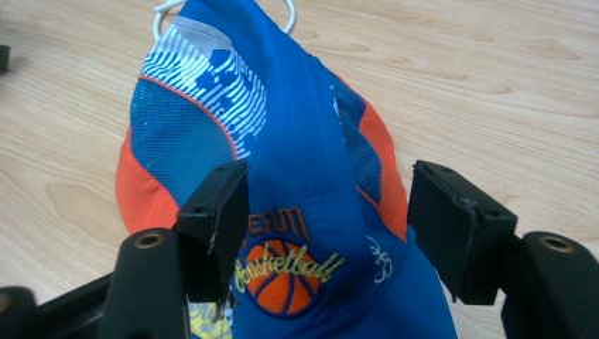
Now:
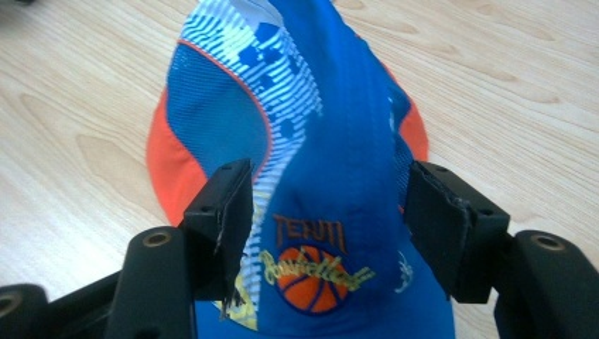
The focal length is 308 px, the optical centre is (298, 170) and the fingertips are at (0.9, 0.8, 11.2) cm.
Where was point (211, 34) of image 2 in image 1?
[169, 67]
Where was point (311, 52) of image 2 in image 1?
[258, 64]
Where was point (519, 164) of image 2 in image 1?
[486, 151]
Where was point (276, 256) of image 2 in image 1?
[243, 259]
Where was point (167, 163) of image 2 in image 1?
[136, 194]
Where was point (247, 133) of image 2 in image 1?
[213, 154]
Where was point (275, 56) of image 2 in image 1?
[230, 78]
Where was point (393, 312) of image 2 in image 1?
[377, 306]
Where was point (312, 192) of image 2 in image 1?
[270, 184]
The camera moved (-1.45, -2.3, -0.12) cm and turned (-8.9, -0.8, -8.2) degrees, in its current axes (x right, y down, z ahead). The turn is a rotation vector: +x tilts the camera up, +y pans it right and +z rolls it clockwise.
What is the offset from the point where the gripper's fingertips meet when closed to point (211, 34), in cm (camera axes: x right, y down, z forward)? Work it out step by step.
Same point in image 1: (169, 67)
Lens distortion: small
Corrected for the turn = (169, 67) rotated by (8.9, 0.8, 8.2) degrees = (185, -8)
Disparity in y = -8 - 34 = -42 px
Pixels from centre = -8 - 170 = -178 px
Depth = (focal length × move down - pixels from centre × move ahead) / disparity = (308 × (-2.3) - (-178) × (-0.12)) / (-42) = (-708.4 - 21.36) / (-42) = -729.76 / (-42) = 17.4 cm
Right of the camera = (x - centre x) × depth / focal length = (211 - 298) × 17.4 / 308 = -4.9 cm
Down from the camera = (y - centre y) × depth / focal length = (34 - 170) × 17.4 / 308 = -7.7 cm
From the fingertips = (right, down, depth) - fingertips = (-4.9, -7.7, 17.4) - (0.9, 0.8, 11.2) = (-5.8, -8.5, 6.2) cm
Between the fingers? no
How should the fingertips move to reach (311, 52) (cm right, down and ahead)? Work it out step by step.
Same point in image 1: (258, 64)
Lens distortion: small
Corrected for the turn = (258, 64) rotated by (8.9, 0.8, 8.2) degrees = (280, 3)
Disparity in y = 3 - 52 = -49 px
Pixels from centre = 3 - 170 = -167 px
Depth = (focal length × move down - pixels from centre × move ahead) / disparity = (308 × (-2.3) - (-167) × (-0.12)) / (-49) = (-708.4 - 20.04) / (-49) = -728.44 / (-49) = 14.9 cm
Right of the camera = (x - centre x) × depth / focal length = (311 - 298) × 14.9 / 308 = 0.6 cm
Down from the camera = (y - centre y) × depth / focal length = (52 - 170) × 14.9 / 308 = -5.7 cm
From the fingertips = (right, down, depth) - fingertips = (0.6, -5.7, 14.9) - (0.9, 0.8, 11.2) = (-0.3, -6.5, 3.7) cm
Between the fingers? no
